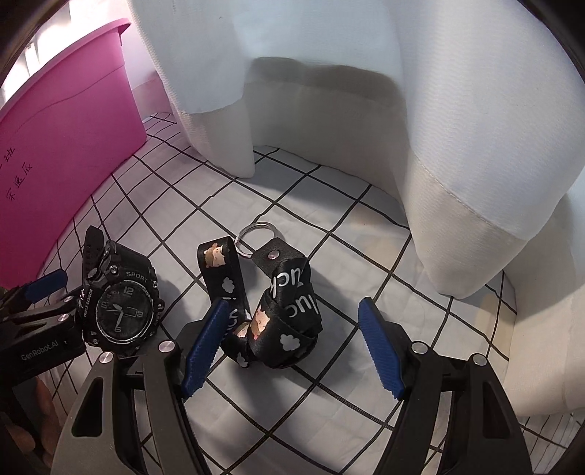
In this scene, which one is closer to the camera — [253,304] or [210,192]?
[253,304]

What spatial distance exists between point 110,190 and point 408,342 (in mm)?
303

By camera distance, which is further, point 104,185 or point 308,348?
point 104,185

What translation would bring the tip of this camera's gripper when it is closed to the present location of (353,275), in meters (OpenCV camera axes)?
(0.035, -0.020, 0.002)

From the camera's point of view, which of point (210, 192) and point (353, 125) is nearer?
point (353, 125)

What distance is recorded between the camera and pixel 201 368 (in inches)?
2.86

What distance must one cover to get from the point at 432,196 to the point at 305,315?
81mm

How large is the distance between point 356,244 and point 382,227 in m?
0.025

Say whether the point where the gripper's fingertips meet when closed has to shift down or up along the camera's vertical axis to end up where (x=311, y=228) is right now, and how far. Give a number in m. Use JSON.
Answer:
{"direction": "up", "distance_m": 0.050}

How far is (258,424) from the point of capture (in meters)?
0.091

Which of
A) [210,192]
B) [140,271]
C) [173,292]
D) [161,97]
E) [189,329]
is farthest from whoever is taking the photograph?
[161,97]

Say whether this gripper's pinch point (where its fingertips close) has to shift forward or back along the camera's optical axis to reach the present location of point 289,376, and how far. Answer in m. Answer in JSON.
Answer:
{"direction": "back", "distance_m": 0.025}

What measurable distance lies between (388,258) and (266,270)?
0.077 m

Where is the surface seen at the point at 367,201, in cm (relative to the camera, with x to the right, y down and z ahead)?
(5.5, -3.5, 15.9)

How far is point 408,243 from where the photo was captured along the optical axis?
0.140 meters

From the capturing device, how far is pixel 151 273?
112 mm

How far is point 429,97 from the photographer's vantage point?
0.063 meters

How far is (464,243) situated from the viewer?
0.084 meters

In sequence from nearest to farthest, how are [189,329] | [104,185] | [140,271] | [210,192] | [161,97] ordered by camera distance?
[189,329]
[140,271]
[210,192]
[104,185]
[161,97]

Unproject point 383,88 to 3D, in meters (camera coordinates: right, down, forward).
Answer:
(0.057, -0.100, 0.106)

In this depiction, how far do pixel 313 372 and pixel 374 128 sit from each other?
6.16 inches

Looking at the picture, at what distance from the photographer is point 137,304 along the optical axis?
3.97 inches

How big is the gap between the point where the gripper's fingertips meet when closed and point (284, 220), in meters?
0.061

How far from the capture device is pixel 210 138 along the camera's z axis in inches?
5.81

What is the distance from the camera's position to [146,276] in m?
0.108

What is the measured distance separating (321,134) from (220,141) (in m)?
0.079

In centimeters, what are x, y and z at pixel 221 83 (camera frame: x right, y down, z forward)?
(-4.6, -10.7, 11.2)
